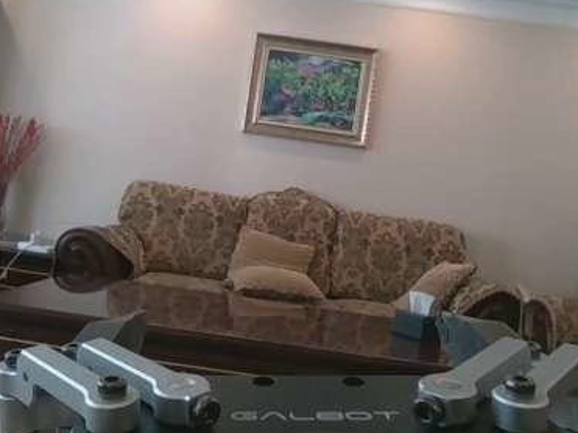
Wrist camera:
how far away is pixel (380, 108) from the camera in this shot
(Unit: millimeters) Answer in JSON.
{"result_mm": 3922}
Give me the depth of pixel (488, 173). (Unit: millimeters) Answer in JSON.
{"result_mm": 3925}
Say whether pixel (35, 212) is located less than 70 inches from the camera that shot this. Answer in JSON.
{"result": false}
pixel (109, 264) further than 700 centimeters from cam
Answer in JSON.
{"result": false}
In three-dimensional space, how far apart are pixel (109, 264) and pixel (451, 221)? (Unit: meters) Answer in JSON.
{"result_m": 2.131}
